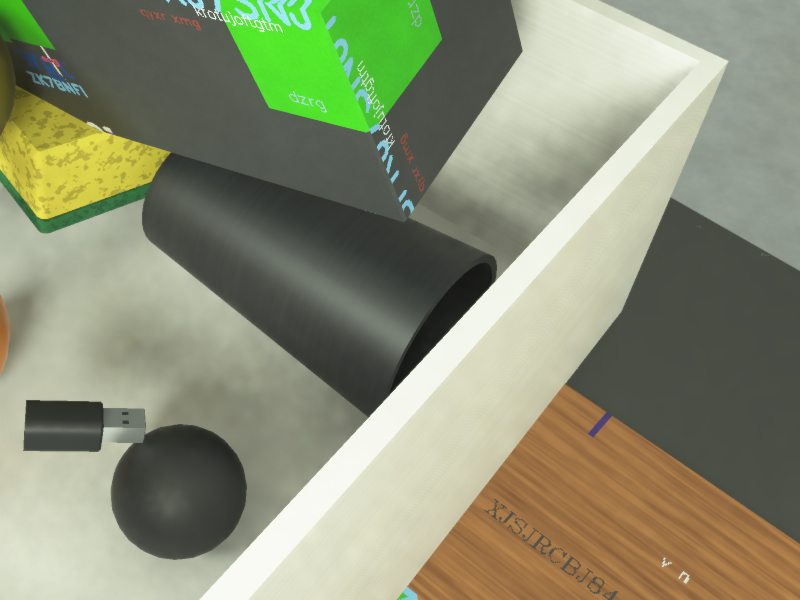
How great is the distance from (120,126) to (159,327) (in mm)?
78

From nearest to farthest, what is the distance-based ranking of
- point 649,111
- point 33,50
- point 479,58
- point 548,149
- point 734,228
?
point 479,58, point 33,50, point 649,111, point 548,149, point 734,228

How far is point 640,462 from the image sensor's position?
0.369m

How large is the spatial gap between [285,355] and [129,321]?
0.058 meters

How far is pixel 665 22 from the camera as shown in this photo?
168.4 cm

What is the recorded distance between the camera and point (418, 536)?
0.985 ft

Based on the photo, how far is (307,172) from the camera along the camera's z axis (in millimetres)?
294

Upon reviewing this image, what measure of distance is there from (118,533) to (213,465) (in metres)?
0.047

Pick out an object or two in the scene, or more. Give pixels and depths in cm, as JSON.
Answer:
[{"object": "ball", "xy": [178, 492], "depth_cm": 29.5}, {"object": "cup", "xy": [317, 272], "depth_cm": 32.9}]

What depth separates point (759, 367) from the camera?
1.335 feet

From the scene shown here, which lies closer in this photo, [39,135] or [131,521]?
[131,521]

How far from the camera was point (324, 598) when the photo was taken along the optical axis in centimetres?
24.2

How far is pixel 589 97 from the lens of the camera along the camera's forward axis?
359mm

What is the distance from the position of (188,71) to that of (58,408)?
10.1cm

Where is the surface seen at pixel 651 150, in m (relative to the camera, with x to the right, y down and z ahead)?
(0.071, -0.042, 0.297)

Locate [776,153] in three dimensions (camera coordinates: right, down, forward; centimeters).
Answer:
(53.5, -20.8, 149.1)

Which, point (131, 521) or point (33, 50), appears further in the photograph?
point (33, 50)

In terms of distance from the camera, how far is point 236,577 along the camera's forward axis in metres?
0.194
